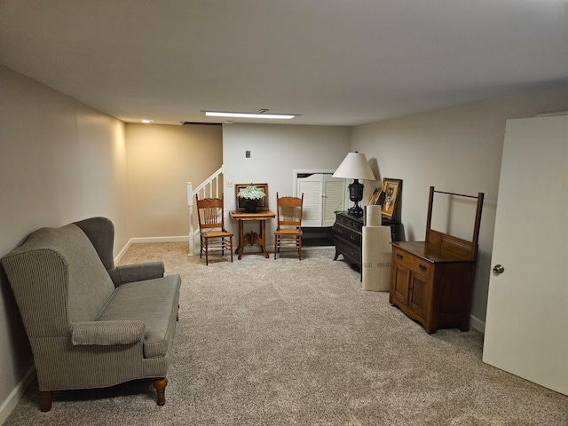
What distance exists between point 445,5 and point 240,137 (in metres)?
4.79

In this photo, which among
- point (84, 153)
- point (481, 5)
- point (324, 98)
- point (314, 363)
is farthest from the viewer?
point (84, 153)

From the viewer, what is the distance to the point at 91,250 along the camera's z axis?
9.73 feet

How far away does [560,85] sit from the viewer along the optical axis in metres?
2.60

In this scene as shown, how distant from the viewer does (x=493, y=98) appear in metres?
3.19

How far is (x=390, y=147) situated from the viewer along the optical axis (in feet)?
16.4

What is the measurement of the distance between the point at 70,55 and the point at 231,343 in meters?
2.39

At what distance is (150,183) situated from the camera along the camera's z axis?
256 inches

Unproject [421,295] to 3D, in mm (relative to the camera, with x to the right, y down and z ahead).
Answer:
(1315, 787, 3381)

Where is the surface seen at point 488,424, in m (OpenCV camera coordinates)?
(1.24, 1.28, 2.13)

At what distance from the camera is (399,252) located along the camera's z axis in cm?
375

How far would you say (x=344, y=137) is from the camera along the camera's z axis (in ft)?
20.4

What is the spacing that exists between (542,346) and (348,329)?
4.86 feet

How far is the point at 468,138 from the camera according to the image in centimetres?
347

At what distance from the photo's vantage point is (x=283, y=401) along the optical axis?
2316 mm

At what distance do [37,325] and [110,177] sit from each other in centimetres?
336

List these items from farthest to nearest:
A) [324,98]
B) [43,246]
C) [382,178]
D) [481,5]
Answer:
[382,178] > [324,98] > [43,246] > [481,5]

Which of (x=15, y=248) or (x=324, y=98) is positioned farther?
(x=324, y=98)

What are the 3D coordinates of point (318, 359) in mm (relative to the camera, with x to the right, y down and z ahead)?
(272, 1169, 2805)

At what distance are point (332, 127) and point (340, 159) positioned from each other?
0.57 meters

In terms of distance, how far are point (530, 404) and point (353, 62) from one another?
247 cm

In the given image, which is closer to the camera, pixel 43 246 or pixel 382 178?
pixel 43 246

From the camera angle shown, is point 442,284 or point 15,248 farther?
point 442,284
